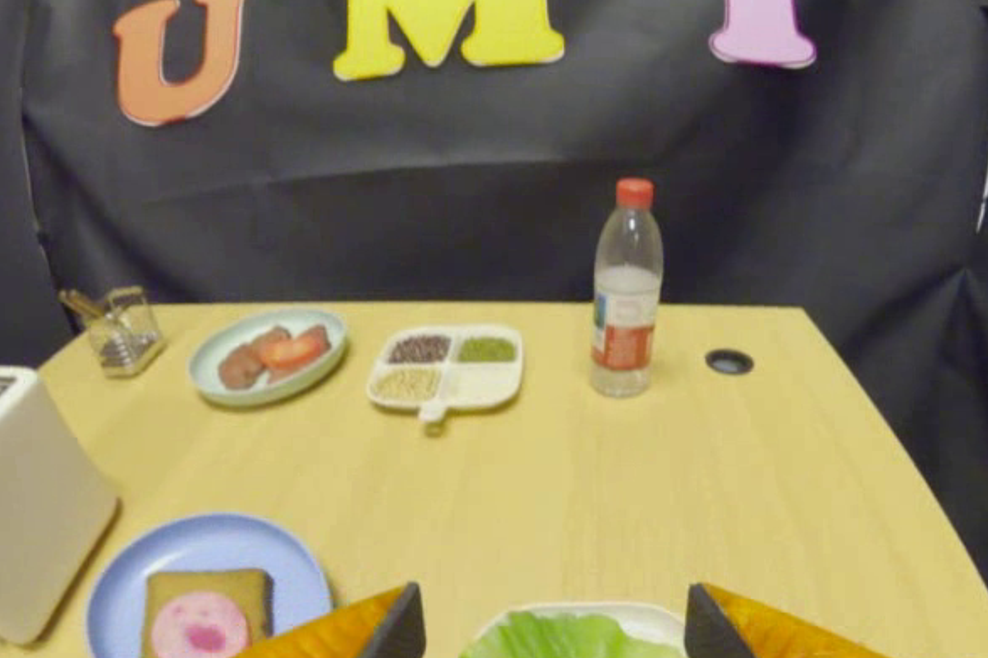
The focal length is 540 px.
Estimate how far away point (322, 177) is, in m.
0.74
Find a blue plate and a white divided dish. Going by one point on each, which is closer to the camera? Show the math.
Blue plate: at (206, 542), depth ≈ 32.7 cm
White divided dish: at (446, 382), depth ≈ 54.1 cm
Comparison: 32.7 < 54.1
Closer to the camera: blue plate
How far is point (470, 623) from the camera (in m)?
0.31
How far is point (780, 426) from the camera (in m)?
0.49
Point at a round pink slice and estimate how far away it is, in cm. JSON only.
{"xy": [199, 631], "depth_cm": 23.7}
